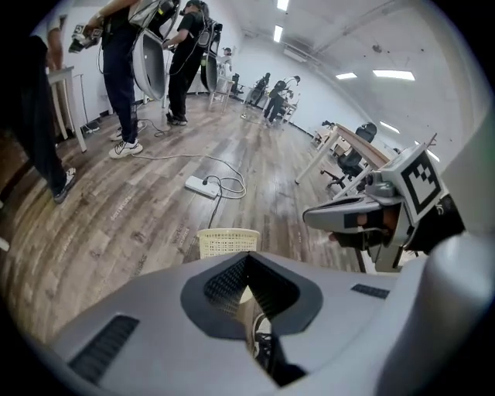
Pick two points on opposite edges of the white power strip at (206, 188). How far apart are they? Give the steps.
Real size ≈ 23.6 cm
Endpoints: (186, 180), (219, 193)
Apparent size = sqrt((219 - 186)^2 + (193 - 180)^2) = 35 px
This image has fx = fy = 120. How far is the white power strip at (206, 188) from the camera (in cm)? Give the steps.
Distance from the camera = focal length * real size / apparent size = 120 * 23.6 / 35 = 80.9 cm
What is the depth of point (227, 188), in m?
0.85
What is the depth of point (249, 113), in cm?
303.3
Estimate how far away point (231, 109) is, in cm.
266.1
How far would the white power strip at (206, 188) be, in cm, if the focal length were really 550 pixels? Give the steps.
Distance from the camera = focal length * real size / apparent size = 550 * 23.6 / 35 = 370.9 cm
